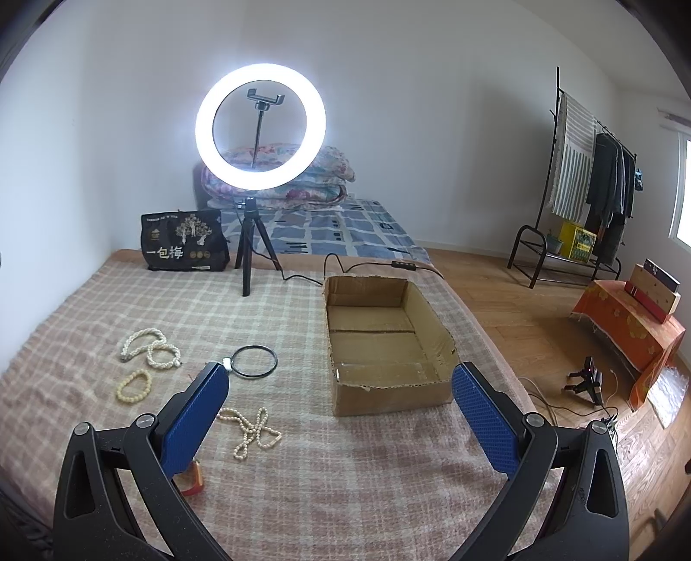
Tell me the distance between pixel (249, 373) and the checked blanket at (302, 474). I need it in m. 0.166
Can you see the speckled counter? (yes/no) No
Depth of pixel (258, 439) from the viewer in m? 0.258
